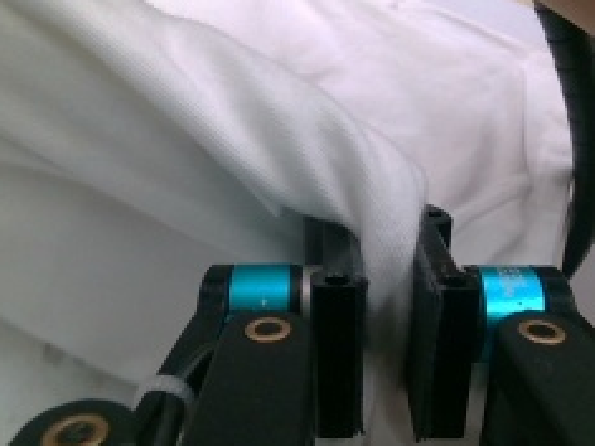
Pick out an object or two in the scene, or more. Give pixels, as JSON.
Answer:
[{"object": "white cloth", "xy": [170, 129]}]

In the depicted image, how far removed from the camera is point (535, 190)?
282mm

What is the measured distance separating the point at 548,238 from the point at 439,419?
8.15 inches

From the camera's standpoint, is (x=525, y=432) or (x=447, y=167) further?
(x=447, y=167)

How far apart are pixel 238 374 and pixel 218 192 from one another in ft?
0.208

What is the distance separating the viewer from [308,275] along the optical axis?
0.090m

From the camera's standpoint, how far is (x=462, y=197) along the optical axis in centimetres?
27.2

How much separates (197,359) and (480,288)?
0.144 feet

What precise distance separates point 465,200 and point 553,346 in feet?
0.689

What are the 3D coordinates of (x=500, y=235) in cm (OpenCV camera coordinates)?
(9.9, 0.6, 26.0)

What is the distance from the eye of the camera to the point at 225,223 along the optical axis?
128 mm

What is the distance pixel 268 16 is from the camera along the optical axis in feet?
1.108

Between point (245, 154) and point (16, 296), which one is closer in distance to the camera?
point (245, 154)

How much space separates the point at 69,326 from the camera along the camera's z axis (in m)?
0.203

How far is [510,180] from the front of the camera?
0.284 meters

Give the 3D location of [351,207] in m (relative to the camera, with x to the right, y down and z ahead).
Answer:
(0.010, -0.003, 0.101)

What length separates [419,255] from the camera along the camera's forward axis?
0.092m
